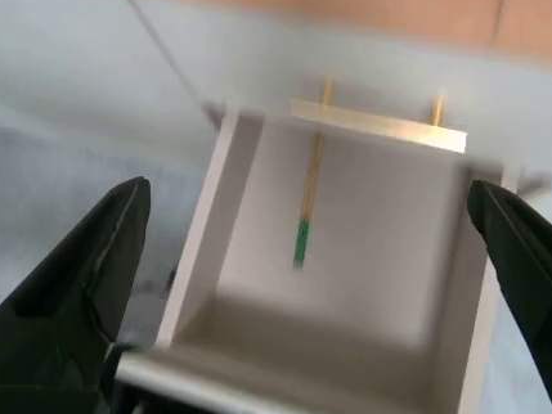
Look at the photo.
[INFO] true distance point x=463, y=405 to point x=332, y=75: 14.5 inches.
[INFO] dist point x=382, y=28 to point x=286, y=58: 3.9 inches.
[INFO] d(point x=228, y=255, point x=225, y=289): 2.0 inches.
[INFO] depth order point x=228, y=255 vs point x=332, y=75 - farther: Point x=228, y=255.
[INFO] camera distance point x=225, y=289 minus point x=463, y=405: 7.0 inches.
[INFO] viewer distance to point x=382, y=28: 8.9 inches.
